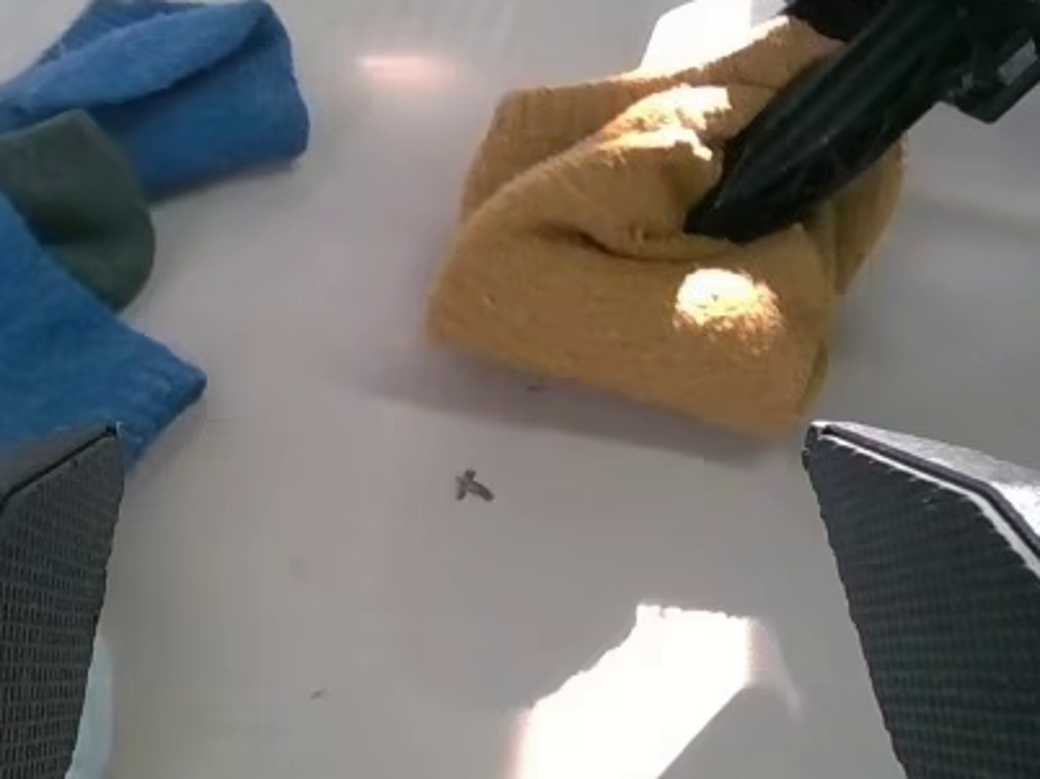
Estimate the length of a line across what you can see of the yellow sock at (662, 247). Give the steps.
Physical size ≈ 8.1 cm
Edges: (617, 393), (724, 50)
Size in pixels = √((724 − 617)² + (393 − 50)²) = 359 px
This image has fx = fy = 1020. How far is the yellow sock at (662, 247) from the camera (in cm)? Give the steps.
Depth = focal length × physical size ÷ size in pixels = 1020 × 8.1 ÷ 359 = 23.0 cm
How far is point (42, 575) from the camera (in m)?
0.080
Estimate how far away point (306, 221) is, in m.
0.266
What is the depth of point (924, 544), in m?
0.082
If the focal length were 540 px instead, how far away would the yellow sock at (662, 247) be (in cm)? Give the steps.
Depth = focal length × physical size ÷ size in pixels = 540 × 8.1 ÷ 359 = 12.2 cm
